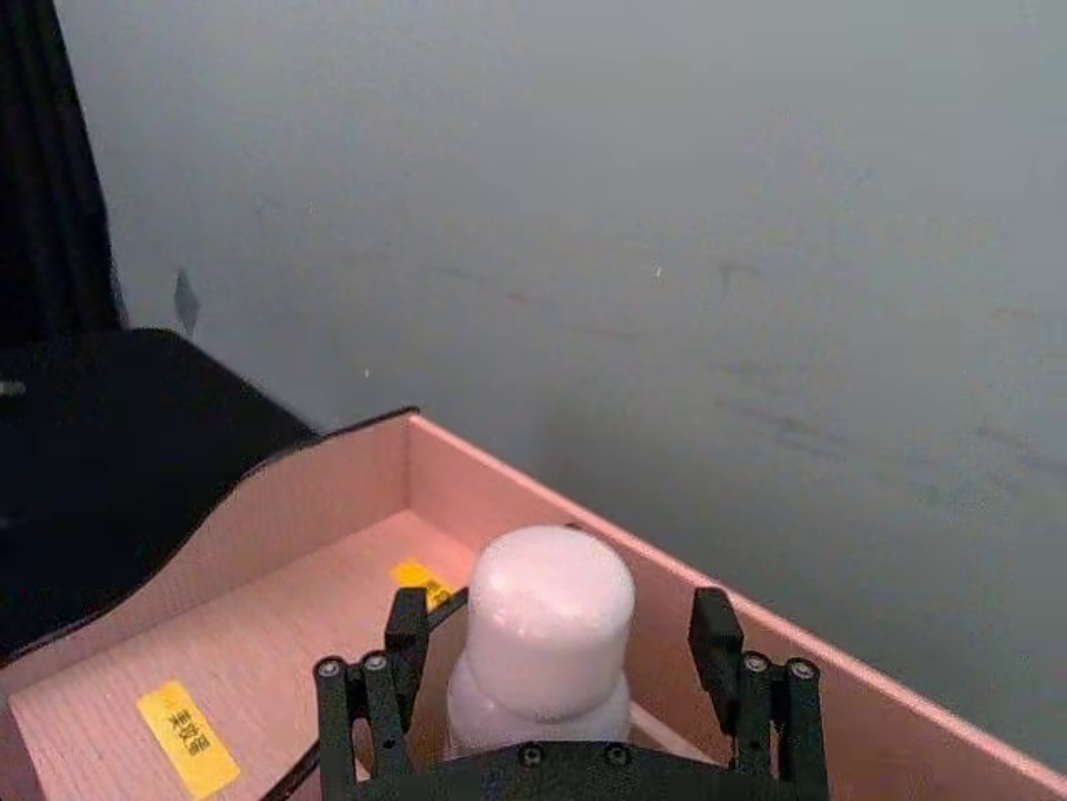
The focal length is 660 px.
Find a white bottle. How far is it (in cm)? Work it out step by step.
Pixel: (539, 668)
Edge pixels: (467, 639), (625, 645)
Apparent size = sqrt((625 - 467)**2 + (645 - 639)**2) = 158 px
Actual size ~ 3.4 cm
Distance = focal length * actual size / apparent size = 660 * 3.4 / 158 = 14.2 cm
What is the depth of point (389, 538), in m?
0.32
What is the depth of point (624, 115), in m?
0.30
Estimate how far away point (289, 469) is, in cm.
28.5
